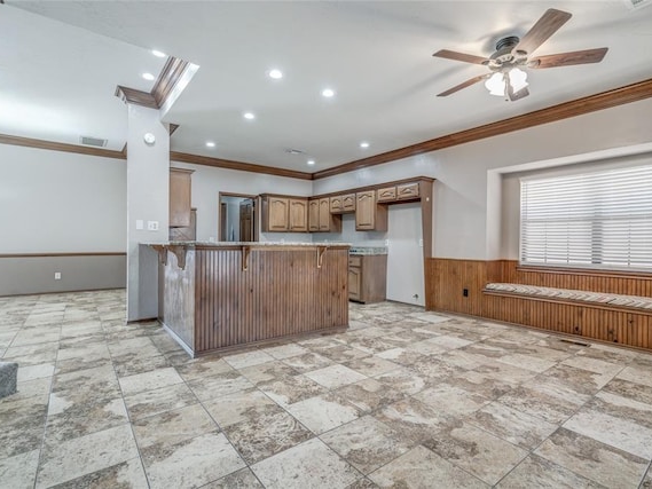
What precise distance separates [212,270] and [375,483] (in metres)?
2.37

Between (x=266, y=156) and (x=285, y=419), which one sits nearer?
(x=285, y=419)

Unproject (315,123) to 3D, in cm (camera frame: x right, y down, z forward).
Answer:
(-14, -176, 478)

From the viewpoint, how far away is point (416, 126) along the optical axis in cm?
479

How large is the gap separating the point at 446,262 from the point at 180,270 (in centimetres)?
389

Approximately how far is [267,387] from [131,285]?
3.01 m

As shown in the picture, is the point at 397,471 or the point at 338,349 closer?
the point at 397,471

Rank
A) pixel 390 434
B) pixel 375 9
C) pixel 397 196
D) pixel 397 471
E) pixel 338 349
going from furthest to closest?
pixel 397 196
pixel 338 349
pixel 375 9
pixel 390 434
pixel 397 471

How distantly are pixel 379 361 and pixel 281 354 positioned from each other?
98cm

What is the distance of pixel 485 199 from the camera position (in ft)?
15.6

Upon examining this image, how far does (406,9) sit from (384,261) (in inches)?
177

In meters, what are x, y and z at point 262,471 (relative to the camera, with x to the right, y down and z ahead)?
(-0.31, 1.11, 1.63)

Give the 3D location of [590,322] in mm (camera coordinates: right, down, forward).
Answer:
(3103, 914, 3735)

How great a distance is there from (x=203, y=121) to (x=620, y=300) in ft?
18.8

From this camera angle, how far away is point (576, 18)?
2414mm

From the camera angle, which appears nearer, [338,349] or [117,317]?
[338,349]

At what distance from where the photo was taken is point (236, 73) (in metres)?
3.40

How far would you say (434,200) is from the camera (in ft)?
17.8

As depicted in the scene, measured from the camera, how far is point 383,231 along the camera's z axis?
6469 millimetres

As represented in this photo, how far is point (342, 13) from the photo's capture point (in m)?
2.44

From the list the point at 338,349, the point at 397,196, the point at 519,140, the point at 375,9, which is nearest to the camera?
the point at 375,9

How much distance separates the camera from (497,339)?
382 cm

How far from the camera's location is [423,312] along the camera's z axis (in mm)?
5356
